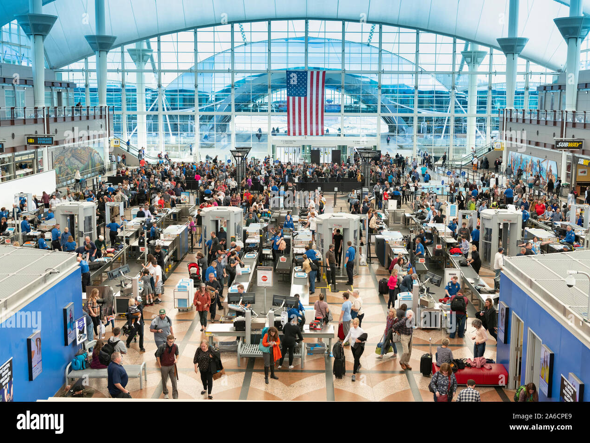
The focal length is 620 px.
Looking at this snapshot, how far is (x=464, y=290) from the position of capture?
1528cm

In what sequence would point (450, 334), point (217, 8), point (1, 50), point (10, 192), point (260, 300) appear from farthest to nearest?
point (217, 8), point (1, 50), point (10, 192), point (260, 300), point (450, 334)

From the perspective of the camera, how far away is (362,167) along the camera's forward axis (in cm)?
3725

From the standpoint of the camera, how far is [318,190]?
94.1 feet

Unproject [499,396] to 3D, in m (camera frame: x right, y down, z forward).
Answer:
(3.17, 2.71, 9.64)

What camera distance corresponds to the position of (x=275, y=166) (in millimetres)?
37592

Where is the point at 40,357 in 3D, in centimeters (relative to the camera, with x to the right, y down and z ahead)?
(-369, 196, 899)

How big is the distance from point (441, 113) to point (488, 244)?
32.6m

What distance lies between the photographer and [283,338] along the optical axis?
34.8 feet

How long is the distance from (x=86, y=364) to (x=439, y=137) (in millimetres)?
42773

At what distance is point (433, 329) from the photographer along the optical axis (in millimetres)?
12792

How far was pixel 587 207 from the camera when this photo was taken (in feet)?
59.3

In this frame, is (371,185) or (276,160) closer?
(371,185)

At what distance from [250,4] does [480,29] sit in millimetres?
17288

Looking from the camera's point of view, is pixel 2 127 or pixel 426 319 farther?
pixel 2 127

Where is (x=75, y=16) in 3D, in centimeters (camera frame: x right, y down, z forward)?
(-1599, -1490, 4523)

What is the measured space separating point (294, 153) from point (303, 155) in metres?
0.78

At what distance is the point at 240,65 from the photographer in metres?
48.0

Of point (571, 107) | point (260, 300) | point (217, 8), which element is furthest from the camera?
point (217, 8)

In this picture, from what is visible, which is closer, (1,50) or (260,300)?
(260,300)

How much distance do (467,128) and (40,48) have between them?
3170cm

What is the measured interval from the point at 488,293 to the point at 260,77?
3721cm

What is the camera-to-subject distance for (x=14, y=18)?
108 ft
